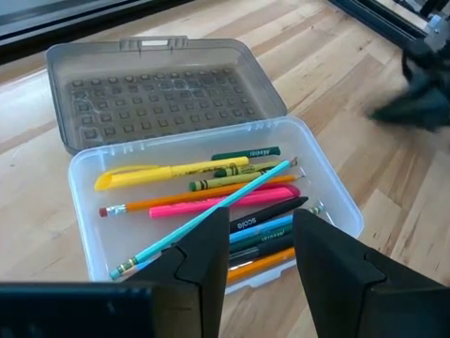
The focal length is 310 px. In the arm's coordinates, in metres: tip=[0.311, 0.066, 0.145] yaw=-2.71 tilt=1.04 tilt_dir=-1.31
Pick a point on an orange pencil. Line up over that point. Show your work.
Orange pencil: pixel (241, 272)
Spot straight below the gripper: (194, 319)
Gap right in the picture ≈ 0.033 m
Gap up in the picture ≈ 0.036 m
Picture right, in the arm's axes = (cos(yaw), sin(yaw)) = (cos(-2.71), sin(-2.71)) = (-0.908, -0.418)
Picture up, in the arm's axes = (-sin(yaw), cos(yaw)) = (0.418, -0.908)
Move = gap right × picture right + gap up × picture up = 0.033 × (-0.908, -0.418) + 0.036 × (0.418, -0.908) = (-0.015, -0.046) m
Goal = tip + move = (0.311, 0.066) + (-0.015, -0.046) = (0.296, 0.020) m
Distance to move = √((-0.015)² + (-0.046)²) = 0.048 m
Lined up before moving (within 0.02 m)? 0.048 ≥ 0.02, so no
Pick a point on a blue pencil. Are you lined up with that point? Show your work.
Blue pencil: pixel (239, 193)
Spot straight below the gripper: (194, 319)
Gap right in the picture ≈ 0.027 m
Gap up in the picture ≈ 0.101 m
Picture right, in the arm's axes = (cos(yaw), sin(yaw)) = (cos(-2.71), sin(-2.71)) = (-0.908, -0.418)
Picture up, in the arm's axes = (-sin(yaw), cos(yaw)) = (0.418, -0.908)
Move = gap right × picture right + gap up × picture up = 0.027 × (-0.908, -0.418) + 0.101 × (0.418, -0.908) = (0.018, -0.103) m
Goal = tip + move = (0.311, 0.066) + (0.018, -0.103) = (0.329, -0.037) m
Distance to move = √(0.018² + (-0.103)²) = 0.105 m
Lined up (within 0.02 m)? 0.105 ≥ 0.02, so no
